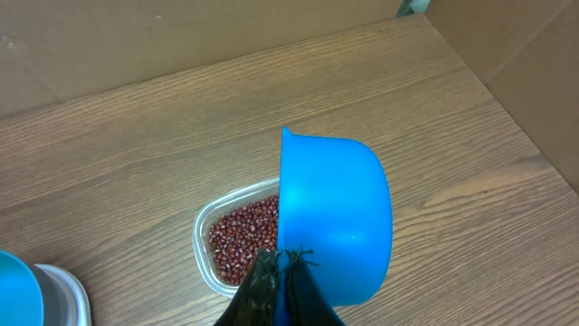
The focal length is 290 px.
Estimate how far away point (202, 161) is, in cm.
45.6
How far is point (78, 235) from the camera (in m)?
0.40
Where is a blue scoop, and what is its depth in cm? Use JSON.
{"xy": [335, 195], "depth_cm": 9.6}
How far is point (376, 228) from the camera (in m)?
0.09
